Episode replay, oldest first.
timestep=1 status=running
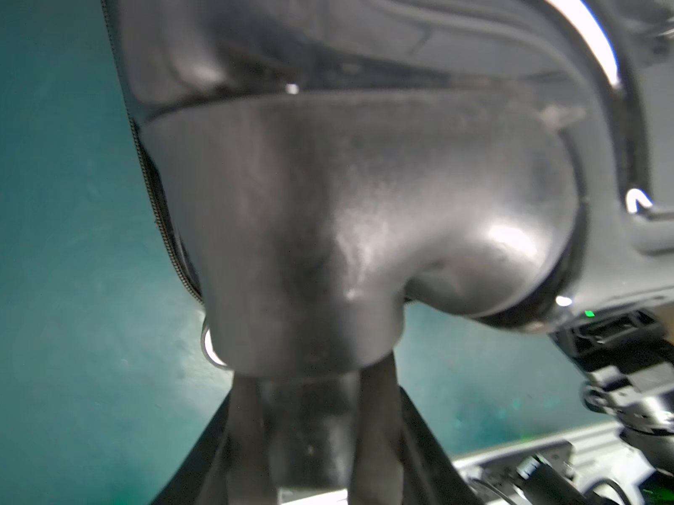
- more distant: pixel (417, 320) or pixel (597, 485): Pixel (597, 485).
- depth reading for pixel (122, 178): 22 cm.
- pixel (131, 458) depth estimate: 27 cm.
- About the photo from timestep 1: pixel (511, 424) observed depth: 47 cm.
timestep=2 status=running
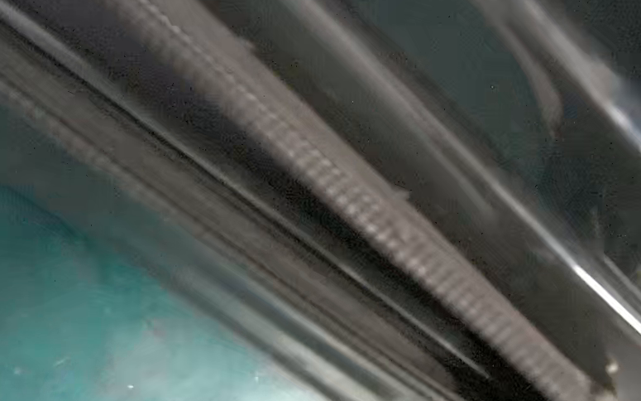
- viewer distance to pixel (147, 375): 22 cm.
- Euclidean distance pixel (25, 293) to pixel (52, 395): 3 cm.
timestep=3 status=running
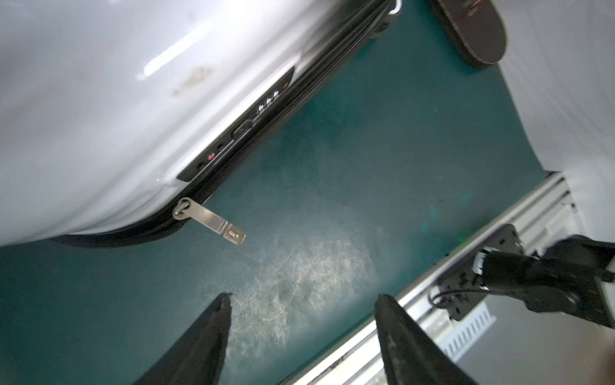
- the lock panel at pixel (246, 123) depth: 14 cm.
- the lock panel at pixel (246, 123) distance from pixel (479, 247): 42 cm.
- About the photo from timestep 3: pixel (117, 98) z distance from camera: 7 cm.
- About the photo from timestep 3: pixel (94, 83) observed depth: 7 cm.
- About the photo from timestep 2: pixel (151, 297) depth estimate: 22 cm.
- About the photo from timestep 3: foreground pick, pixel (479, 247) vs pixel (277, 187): Pixel (277, 187).
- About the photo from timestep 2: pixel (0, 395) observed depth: 20 cm.
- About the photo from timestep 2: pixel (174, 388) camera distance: 22 cm.
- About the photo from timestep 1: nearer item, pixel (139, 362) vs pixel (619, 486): Pixel (139, 362).
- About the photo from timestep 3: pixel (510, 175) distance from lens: 42 cm.
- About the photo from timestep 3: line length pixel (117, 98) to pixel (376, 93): 34 cm.
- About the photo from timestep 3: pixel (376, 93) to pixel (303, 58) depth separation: 19 cm.
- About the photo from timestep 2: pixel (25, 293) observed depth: 21 cm.
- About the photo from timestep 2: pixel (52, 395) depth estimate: 21 cm.
